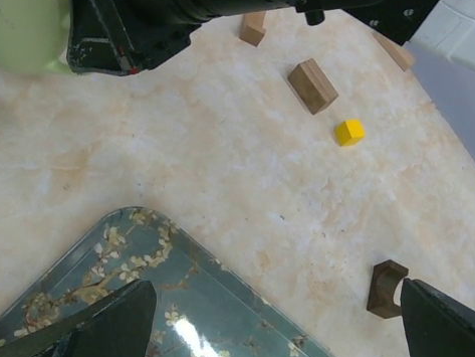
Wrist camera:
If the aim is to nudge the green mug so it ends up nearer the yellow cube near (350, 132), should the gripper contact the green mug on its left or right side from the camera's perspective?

left

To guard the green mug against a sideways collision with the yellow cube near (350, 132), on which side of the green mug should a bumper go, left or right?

right

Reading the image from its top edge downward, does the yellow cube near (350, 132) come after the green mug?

yes

